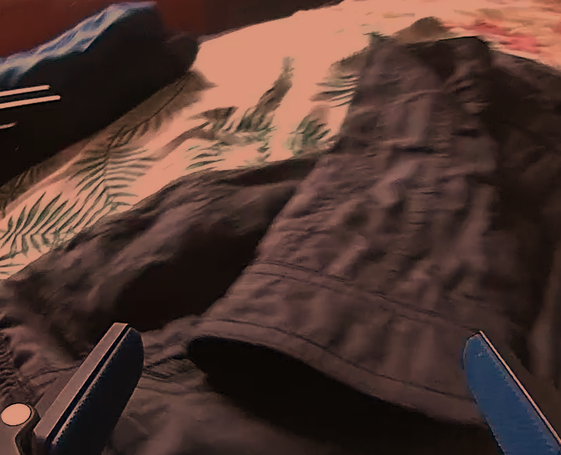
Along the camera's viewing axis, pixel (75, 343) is seventeen centimetres out.
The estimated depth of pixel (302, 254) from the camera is nineteen centimetres.
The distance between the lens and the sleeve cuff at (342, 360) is fourteen centimetres.
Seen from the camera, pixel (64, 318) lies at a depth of eighteen centimetres.
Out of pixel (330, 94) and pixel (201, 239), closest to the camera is pixel (201, 239).
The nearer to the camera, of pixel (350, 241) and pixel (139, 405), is pixel (139, 405).
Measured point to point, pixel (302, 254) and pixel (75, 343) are eleven centimetres apart.
